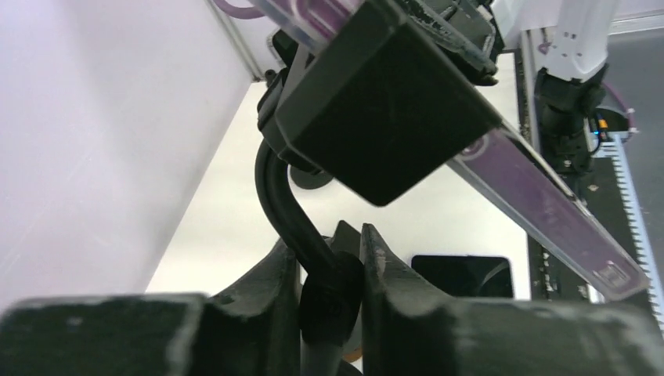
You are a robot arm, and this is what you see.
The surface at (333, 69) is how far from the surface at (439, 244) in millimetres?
528
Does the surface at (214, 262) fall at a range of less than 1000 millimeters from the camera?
yes
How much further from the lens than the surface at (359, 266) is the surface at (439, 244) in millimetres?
440
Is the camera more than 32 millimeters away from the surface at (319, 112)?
yes
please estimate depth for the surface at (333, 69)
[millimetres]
68
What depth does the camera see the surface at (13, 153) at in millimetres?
499
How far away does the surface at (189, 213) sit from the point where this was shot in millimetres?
777
